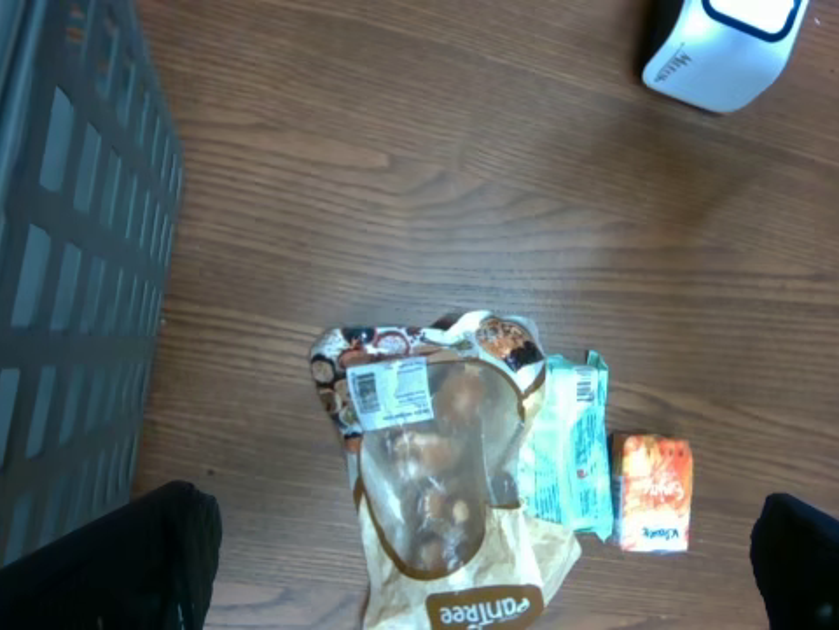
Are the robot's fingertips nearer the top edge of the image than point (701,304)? No.
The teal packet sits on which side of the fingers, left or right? Right for the teal packet.
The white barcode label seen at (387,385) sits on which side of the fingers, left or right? Left for the white barcode label seen at (387,385).
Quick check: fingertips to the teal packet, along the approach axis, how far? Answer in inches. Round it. 9 in ahead.
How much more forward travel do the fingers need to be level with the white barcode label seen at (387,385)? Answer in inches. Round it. About 9 in along the axis.
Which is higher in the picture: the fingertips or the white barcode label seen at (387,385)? The white barcode label seen at (387,385) is higher in the picture.
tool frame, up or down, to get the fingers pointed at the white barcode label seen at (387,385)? Move the gripper down.
